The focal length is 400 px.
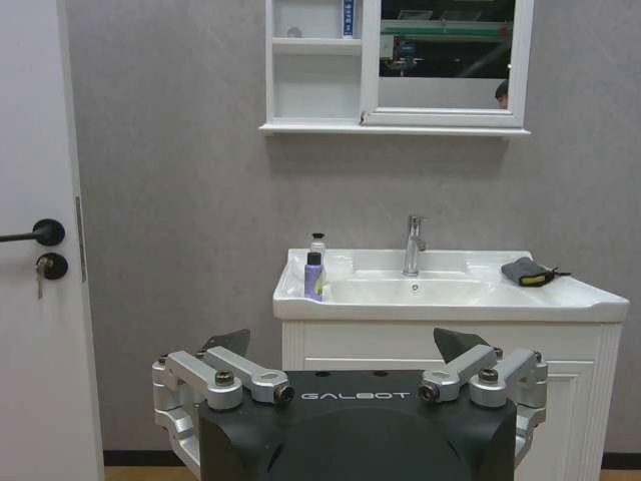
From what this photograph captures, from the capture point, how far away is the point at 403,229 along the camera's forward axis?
4.023ft

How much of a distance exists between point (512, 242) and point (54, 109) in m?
1.221

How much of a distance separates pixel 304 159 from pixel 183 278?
0.532 m

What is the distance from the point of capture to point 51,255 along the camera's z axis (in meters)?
0.707

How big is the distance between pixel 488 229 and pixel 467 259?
11.4cm

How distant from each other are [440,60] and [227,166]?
0.677 m

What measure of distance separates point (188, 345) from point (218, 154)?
62.3 cm

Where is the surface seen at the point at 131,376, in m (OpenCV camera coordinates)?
(-0.637, 0.437, 1.313)

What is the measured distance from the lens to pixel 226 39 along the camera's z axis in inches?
44.27

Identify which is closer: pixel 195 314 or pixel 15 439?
pixel 15 439

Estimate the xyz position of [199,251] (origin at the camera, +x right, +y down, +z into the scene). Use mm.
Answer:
(-382, 17, 1233)

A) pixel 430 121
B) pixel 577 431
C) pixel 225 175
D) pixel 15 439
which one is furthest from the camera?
pixel 225 175

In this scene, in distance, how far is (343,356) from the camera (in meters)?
0.856

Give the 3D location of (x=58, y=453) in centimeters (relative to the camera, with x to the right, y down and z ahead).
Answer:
(-52.7, 41.5, 78.2)

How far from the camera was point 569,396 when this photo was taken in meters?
0.875

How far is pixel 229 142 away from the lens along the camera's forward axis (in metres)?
1.175

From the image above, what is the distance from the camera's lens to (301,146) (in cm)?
117.7

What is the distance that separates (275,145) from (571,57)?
35.49 inches

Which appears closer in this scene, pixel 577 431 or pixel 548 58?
pixel 577 431

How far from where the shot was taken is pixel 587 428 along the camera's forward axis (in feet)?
2.921

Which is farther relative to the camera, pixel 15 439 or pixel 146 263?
pixel 146 263

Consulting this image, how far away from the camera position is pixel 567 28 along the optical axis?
1125 mm

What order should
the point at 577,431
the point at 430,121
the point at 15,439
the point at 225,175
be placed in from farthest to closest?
the point at 225,175 > the point at 430,121 > the point at 577,431 > the point at 15,439
